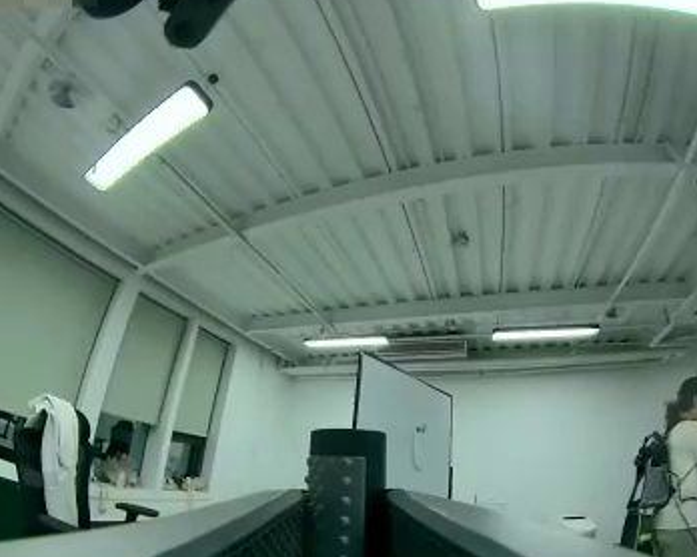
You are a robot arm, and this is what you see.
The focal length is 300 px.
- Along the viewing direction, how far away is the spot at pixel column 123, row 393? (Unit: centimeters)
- The depth of the spot at pixel column 123, row 393 is 257.7 cm.
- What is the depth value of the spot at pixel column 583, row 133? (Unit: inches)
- The spot at pixel column 583, row 133 has a depth from the camera of 57.8 in.
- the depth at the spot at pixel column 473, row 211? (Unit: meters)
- The estimated depth of the spot at pixel column 473, row 211 from the camera is 2.144 m.
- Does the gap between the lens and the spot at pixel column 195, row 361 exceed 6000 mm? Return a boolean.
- false
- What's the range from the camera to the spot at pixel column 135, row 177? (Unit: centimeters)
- The spot at pixel column 135, row 177 sits 213.2 cm from the camera.
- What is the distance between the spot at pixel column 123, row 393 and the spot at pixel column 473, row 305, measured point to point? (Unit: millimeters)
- The actual distance between the spot at pixel column 123, row 393 and the spot at pixel column 473, row 305 is close to 3782 mm.
